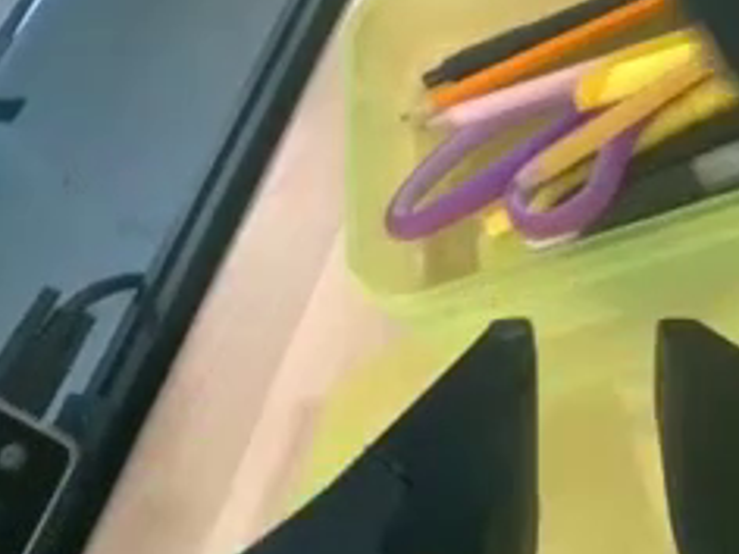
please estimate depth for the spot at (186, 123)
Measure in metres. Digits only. 1.736
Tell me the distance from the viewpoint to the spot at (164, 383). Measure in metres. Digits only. 0.367
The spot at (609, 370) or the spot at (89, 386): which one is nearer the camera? spot at (609, 370)
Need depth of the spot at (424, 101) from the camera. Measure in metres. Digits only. 0.375
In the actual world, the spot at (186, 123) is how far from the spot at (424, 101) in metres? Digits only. 1.410
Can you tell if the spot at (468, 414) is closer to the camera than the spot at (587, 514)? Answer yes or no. Yes
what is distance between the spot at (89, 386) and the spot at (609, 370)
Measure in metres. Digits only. 0.176
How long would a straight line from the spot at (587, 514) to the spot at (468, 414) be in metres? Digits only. 0.201
